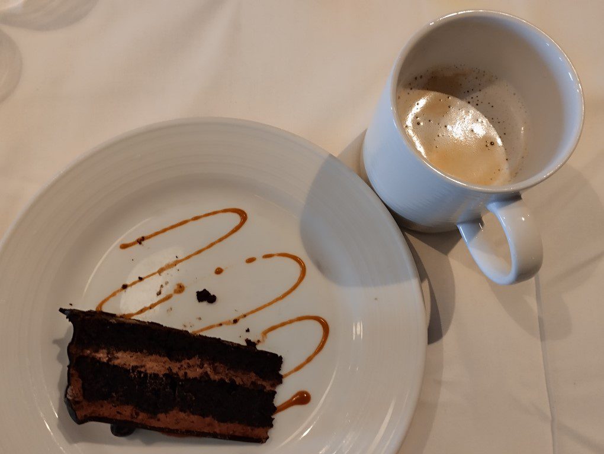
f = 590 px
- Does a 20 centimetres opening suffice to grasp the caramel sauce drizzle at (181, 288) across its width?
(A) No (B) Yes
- B
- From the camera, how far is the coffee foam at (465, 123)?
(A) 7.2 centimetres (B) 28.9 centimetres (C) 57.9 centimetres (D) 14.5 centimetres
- B
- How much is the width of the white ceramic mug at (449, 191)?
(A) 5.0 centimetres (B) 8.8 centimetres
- B
